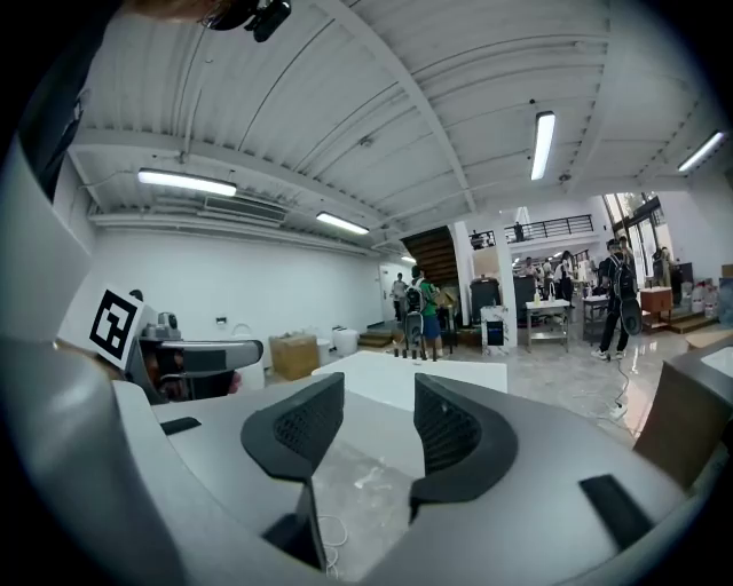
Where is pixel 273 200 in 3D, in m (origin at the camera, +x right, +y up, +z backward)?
(-1.568, 1.409, -2.313)

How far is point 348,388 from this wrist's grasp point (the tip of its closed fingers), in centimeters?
119.9

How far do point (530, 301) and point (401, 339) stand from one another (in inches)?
117.00

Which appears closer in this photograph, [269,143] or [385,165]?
[269,143]

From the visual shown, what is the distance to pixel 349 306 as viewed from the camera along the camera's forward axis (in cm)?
476.6

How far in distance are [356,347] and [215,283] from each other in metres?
3.153

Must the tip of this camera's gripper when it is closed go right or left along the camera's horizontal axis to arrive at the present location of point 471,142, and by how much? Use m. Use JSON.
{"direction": "right", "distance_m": 1.189}

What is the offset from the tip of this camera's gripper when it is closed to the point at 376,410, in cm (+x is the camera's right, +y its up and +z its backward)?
(2.5, -68.4, -83.2)

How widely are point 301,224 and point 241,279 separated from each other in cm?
169.6

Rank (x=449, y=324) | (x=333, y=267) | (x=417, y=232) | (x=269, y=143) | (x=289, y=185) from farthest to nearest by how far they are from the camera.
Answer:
(x=333, y=267)
(x=417, y=232)
(x=449, y=324)
(x=289, y=185)
(x=269, y=143)

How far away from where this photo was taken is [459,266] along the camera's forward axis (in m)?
3.614

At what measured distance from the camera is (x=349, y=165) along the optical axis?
1.940 meters

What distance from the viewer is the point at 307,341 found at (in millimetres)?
2721

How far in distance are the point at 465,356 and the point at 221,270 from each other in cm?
452.5

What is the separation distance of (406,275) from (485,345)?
415.0 centimetres

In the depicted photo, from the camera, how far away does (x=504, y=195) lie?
103.89 inches

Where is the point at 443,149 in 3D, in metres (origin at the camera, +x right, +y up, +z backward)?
(0.791, 1.588, -1.541)

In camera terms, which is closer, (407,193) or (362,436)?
(362,436)

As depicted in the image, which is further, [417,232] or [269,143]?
[417,232]

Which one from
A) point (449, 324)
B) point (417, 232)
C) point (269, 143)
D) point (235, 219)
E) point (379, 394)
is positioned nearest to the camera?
point (379, 394)

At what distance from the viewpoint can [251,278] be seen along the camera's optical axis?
9.303ft

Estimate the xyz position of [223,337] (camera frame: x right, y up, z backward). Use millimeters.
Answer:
(-2509, -784, -2323)

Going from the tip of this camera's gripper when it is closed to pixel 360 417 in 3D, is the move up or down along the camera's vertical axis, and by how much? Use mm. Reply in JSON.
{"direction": "down", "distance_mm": 815}

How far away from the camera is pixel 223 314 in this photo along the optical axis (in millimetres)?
2384

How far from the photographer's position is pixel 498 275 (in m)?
3.908

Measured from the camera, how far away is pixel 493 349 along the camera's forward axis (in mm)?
2517

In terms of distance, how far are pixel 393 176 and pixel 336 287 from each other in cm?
297.8
